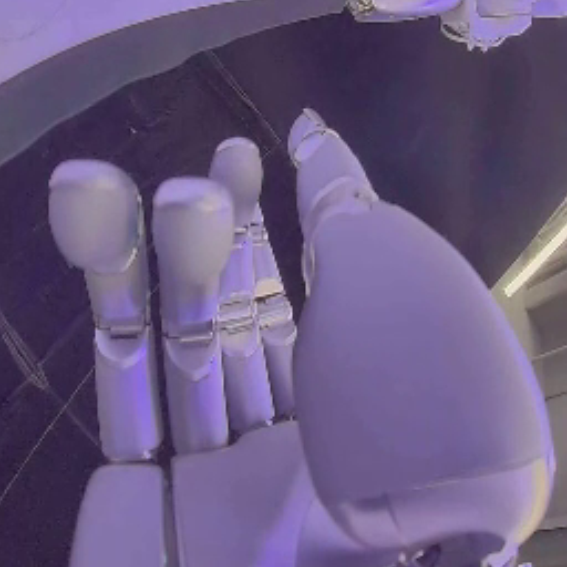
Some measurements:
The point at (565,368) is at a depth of 1795 millimetres.
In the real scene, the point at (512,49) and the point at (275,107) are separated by 711 millimetres, point to point.
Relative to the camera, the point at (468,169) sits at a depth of 795 millimetres.
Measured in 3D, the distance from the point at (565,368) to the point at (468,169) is 2247 millimetres.
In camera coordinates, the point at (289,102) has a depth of 787 millimetres.
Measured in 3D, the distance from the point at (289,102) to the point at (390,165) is 341 millimetres.
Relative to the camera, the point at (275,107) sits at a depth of 800 millimetres.
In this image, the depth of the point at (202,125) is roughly 730 millimetres.
